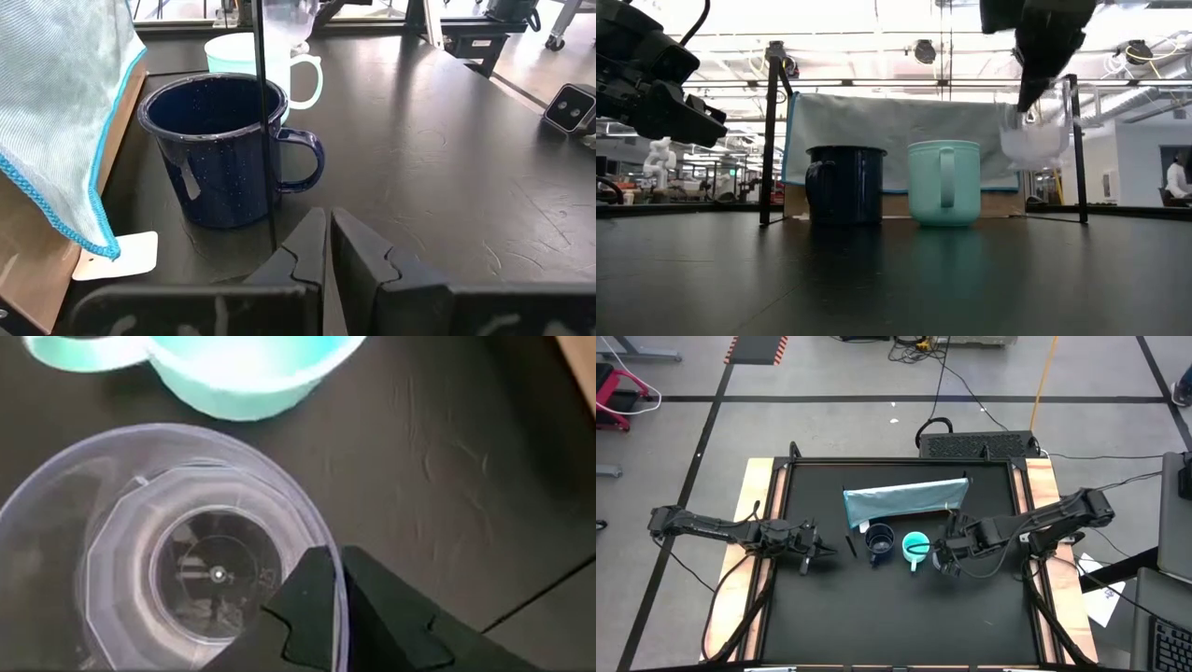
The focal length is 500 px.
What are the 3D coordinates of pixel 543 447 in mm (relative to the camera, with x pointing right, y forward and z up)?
(129, 261, 30)

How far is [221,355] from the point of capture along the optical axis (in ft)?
0.745

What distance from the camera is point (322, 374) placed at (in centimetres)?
14.8

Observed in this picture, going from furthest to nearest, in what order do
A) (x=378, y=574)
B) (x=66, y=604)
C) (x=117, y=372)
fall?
1. (x=117, y=372)
2. (x=66, y=604)
3. (x=378, y=574)

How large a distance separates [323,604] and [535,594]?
0.224 m

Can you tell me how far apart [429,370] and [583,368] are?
6.8 cm

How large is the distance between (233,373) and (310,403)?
39 millimetres

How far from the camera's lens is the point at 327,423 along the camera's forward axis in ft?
0.790

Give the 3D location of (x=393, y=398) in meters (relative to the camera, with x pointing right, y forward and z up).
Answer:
(0.047, 0.246, 0.053)

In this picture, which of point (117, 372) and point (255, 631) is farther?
point (117, 372)

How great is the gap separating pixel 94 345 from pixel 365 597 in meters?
0.164

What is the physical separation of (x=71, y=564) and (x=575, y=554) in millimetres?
247

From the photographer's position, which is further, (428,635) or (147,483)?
(147,483)

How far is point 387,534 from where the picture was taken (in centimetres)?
24.8

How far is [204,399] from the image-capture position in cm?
19.1

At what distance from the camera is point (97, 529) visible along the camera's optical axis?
135mm

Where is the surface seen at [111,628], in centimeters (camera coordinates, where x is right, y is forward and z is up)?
(-5.2, 13.8, -3.4)

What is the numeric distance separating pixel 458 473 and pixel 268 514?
14.5 centimetres

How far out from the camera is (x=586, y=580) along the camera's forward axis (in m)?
0.267

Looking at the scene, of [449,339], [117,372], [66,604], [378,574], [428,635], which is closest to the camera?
[428,635]

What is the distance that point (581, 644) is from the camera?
0.877 feet

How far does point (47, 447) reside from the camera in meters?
0.218
